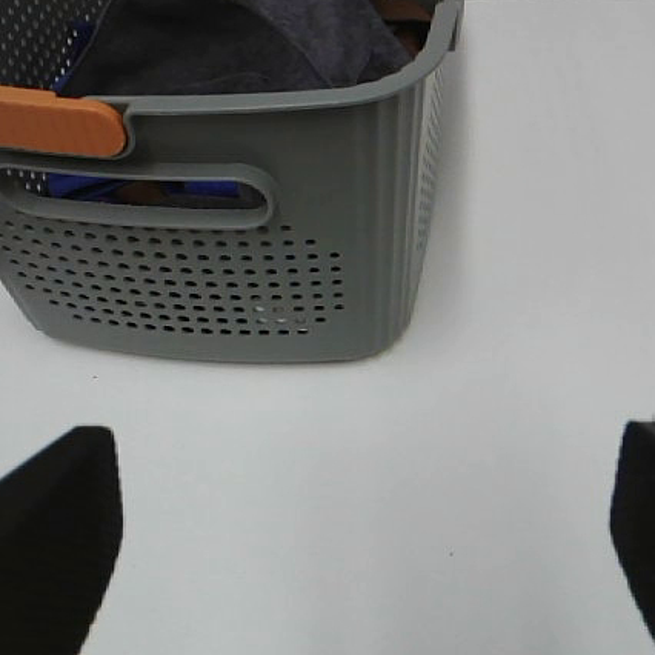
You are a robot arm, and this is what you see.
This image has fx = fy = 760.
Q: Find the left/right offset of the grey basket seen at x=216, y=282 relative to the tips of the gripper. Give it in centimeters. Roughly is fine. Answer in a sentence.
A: The lateral move that lines the hand up with the grey basket seen at x=216, y=282 is 7 centimetres to the left.
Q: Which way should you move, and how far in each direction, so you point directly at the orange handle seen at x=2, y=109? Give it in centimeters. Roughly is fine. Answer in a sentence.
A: For the TCP to aim directly at the orange handle seen at x=2, y=109, the required in-plane correction is 14 centimetres to the left and 3 centimetres up.
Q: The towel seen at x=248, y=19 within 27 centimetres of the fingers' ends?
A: no
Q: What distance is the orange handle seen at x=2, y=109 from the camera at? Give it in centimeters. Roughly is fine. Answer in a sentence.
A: From where the picture was taken, the orange handle seen at x=2, y=109 is about 29 centimetres away.
